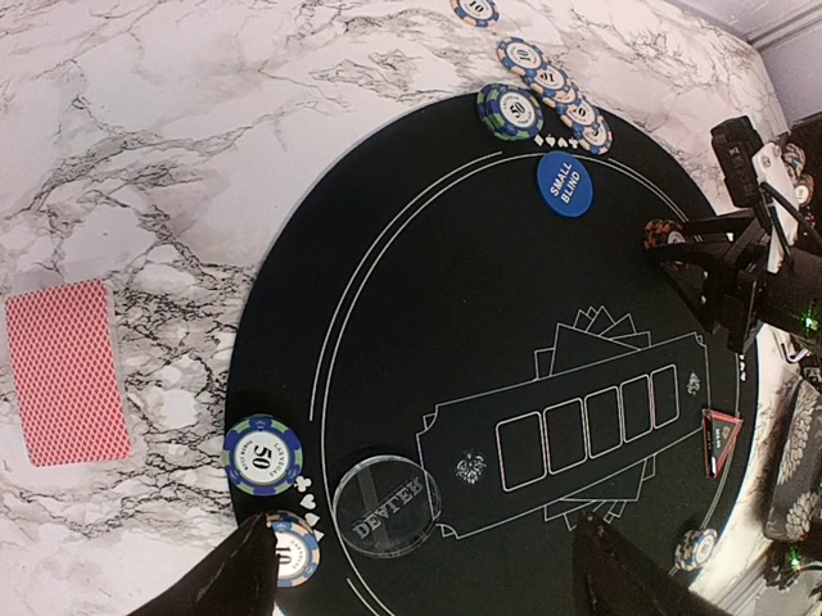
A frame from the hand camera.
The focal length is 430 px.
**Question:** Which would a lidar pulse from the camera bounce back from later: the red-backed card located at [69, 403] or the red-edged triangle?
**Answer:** The red-edged triangle

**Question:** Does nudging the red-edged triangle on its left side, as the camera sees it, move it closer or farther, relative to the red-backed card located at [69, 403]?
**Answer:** Farther

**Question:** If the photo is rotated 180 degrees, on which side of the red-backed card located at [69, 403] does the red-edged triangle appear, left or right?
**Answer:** Left

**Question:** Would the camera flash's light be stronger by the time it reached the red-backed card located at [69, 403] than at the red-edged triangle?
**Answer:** Yes

